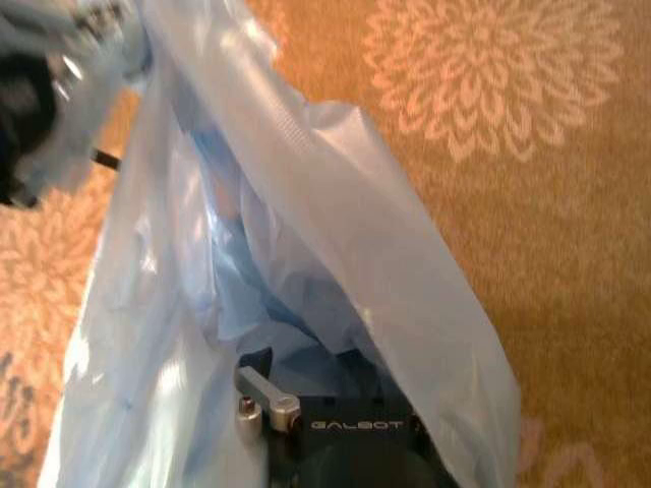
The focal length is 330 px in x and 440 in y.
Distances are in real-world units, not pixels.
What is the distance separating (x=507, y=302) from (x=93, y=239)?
678mm

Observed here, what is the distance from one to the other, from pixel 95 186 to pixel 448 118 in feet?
2.179

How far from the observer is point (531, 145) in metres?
0.514

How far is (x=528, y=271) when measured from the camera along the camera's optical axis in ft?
1.471

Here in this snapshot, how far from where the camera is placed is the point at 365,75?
2.055 feet

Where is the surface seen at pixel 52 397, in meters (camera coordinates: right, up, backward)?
(-0.415, -0.166, -0.490)

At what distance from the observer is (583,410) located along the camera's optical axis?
1.258 feet

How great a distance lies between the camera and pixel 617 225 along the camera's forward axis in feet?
1.477

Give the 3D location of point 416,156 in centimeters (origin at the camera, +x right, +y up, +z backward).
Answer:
(14.4, 11.6, -54.4)

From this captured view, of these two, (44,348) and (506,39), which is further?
(506,39)

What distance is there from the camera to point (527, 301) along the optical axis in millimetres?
435

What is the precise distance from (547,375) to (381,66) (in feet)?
1.545

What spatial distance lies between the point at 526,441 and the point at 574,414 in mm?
62

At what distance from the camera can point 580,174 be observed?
48.4cm

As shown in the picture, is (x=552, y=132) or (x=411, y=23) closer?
(x=552, y=132)

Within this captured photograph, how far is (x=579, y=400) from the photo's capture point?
388mm

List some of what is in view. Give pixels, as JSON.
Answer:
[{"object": "film", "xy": [336, 234]}]
